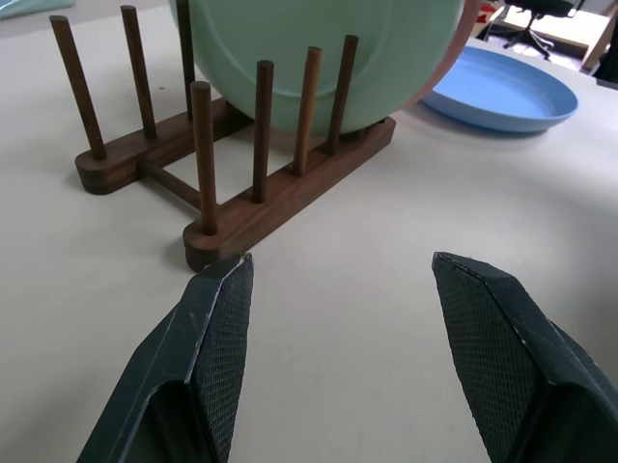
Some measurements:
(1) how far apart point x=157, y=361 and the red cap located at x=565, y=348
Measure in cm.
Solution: I'd need a view that shows the red cap, and this one doesn't.
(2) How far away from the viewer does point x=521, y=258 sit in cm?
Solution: 24.5 cm
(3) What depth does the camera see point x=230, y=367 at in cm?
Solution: 7.8 cm
